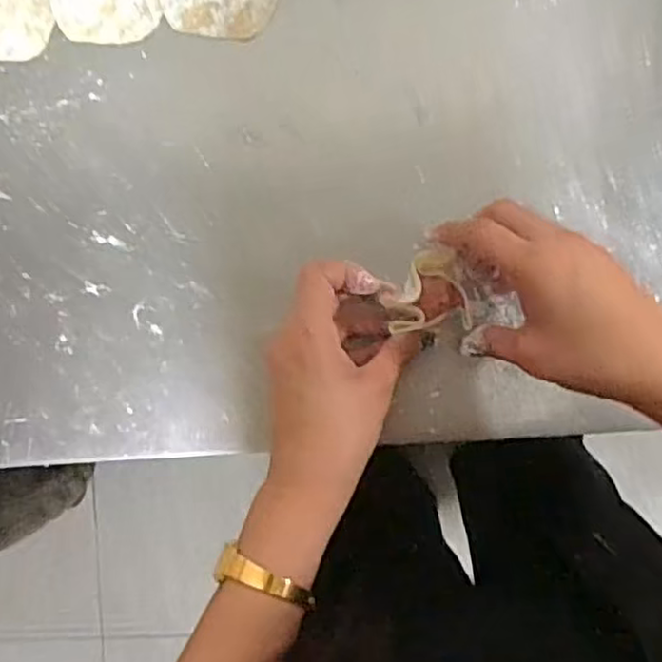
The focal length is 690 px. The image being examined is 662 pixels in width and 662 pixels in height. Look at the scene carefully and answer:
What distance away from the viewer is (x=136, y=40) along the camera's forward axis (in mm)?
432

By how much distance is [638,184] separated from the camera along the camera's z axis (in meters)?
0.416

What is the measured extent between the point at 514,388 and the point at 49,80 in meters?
0.358

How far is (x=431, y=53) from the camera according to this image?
0.421 m

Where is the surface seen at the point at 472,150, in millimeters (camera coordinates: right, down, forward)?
(86, -111, 422)

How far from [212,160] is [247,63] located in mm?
66

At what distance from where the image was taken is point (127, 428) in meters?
0.436

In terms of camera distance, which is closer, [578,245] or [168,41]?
[578,245]

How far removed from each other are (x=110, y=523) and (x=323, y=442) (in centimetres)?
102.7

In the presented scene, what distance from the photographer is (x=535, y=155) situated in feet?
1.376

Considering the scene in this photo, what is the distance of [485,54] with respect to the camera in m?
0.420

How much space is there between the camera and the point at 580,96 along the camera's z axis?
41.5 cm

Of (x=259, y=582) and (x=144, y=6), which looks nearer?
(x=259, y=582)

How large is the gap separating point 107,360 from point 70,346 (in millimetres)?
26

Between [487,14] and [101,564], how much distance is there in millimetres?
1176

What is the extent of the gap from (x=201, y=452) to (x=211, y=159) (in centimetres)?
18.5

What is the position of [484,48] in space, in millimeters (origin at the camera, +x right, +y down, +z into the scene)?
(94, -174, 420)

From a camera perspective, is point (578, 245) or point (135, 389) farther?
point (135, 389)

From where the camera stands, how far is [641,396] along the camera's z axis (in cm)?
32.1

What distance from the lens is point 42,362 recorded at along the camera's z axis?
440mm

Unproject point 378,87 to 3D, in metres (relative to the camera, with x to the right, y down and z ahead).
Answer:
(0.029, -0.152, 0.423)
